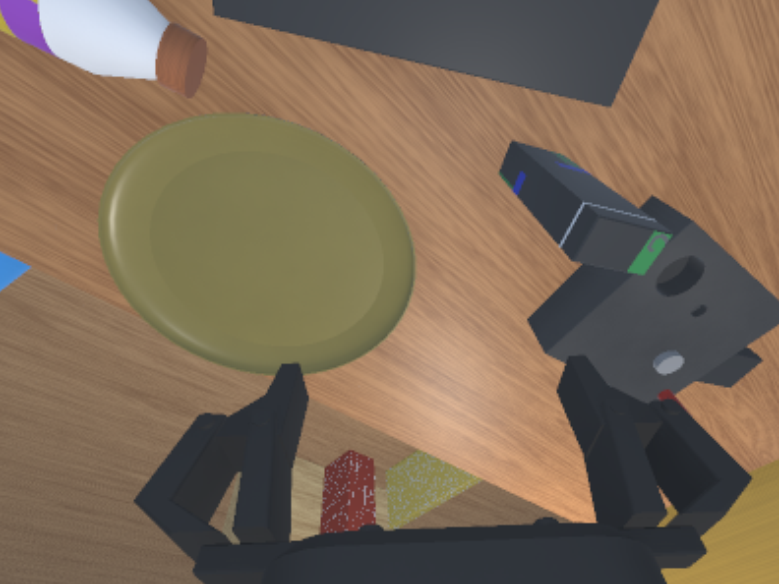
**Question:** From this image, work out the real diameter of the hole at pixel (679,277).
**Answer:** about 0.036 meters

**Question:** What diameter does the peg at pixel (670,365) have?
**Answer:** about 0.024 meters

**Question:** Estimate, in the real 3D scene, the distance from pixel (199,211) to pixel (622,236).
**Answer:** about 0.263 meters

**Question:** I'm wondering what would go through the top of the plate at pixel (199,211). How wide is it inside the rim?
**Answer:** about 0.217 meters

